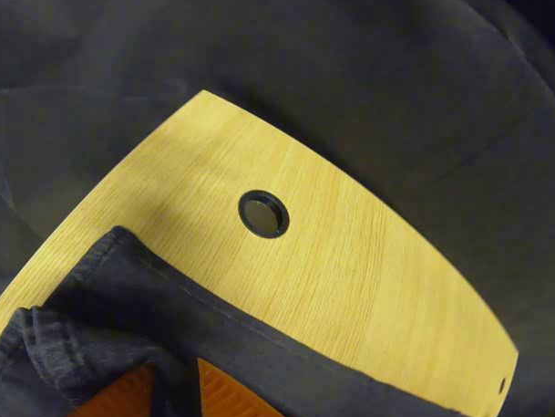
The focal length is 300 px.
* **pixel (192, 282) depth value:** 8 inches.
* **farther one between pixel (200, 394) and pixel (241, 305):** Pixel (241, 305).
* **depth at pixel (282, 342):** 9 inches.
